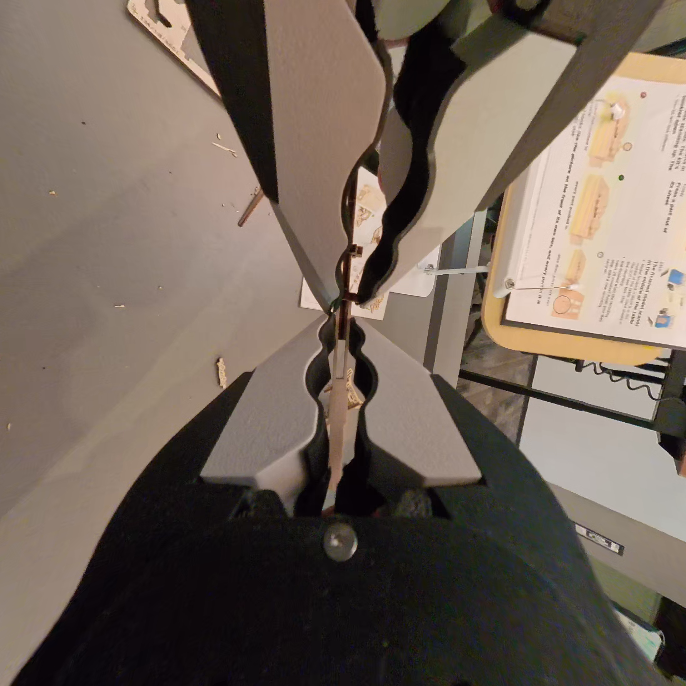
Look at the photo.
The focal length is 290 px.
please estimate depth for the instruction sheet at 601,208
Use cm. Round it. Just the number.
34
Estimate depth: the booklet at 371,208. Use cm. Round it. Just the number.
35
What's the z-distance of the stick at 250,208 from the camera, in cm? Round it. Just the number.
28
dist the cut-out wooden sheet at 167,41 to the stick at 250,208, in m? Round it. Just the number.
0.12
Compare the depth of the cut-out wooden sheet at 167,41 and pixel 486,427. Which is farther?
cut-out wooden sheet at 167,41
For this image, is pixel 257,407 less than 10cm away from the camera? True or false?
True
